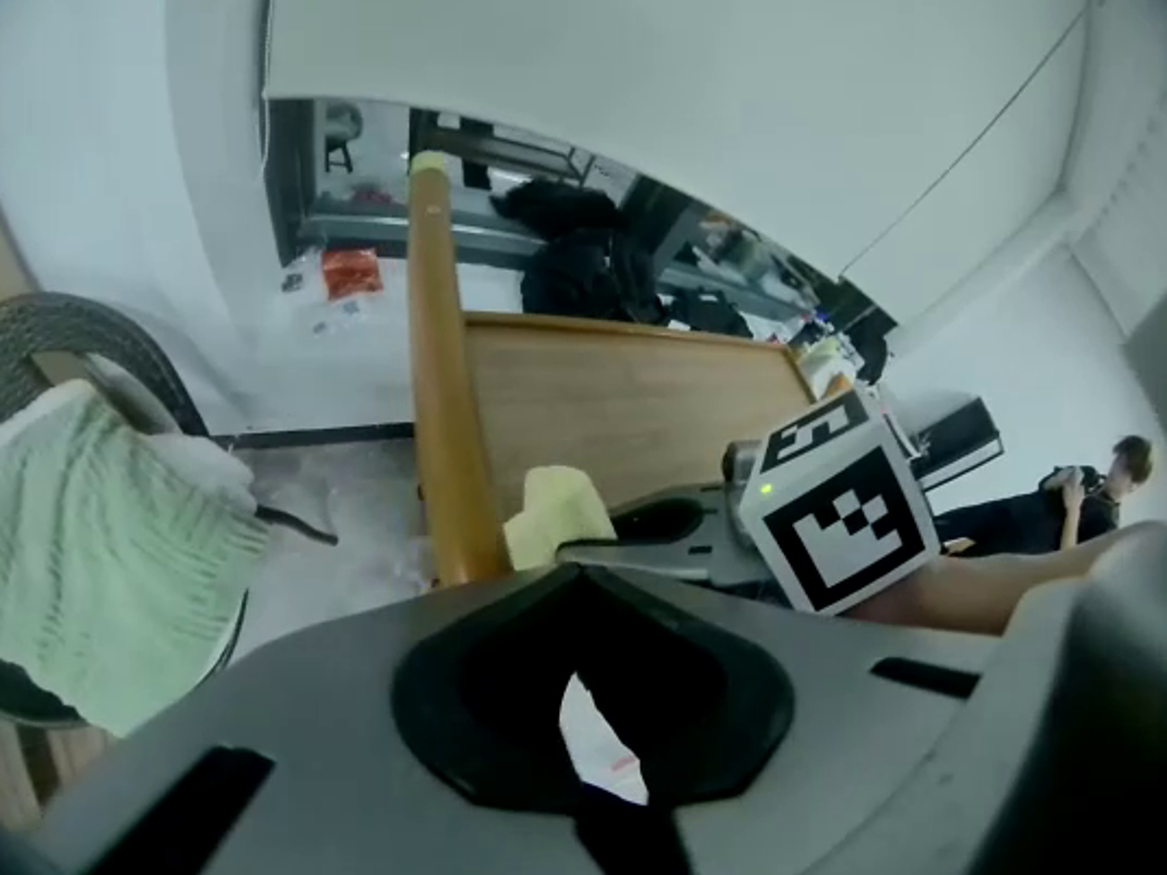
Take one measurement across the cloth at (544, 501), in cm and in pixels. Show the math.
Actual span ≈ 5.3 cm
Edges: (531, 468), (562, 545)
Apparent span = √((562 − 531)² + (545 − 468)²) = 83 px
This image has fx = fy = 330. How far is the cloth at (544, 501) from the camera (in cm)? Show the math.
Distance = focal length × actual span ÷ apparent span = 330 × 5.3 ÷ 83 = 21.1 cm
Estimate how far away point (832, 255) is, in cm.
94.4
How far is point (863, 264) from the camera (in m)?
1.023
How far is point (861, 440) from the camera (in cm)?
9.3
